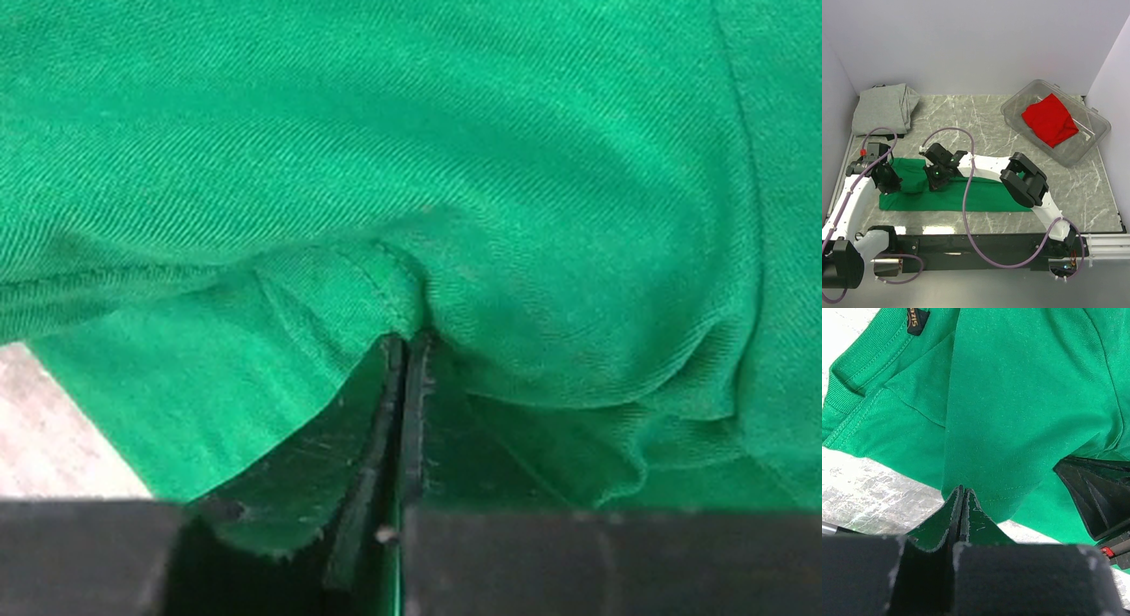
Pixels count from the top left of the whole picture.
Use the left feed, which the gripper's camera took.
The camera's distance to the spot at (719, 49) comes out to 10cm.
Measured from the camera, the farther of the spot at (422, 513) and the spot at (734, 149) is the spot at (734, 149).
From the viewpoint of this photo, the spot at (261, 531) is 7cm away.
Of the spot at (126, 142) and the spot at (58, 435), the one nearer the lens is the spot at (126, 142).
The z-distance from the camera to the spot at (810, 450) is 11cm.
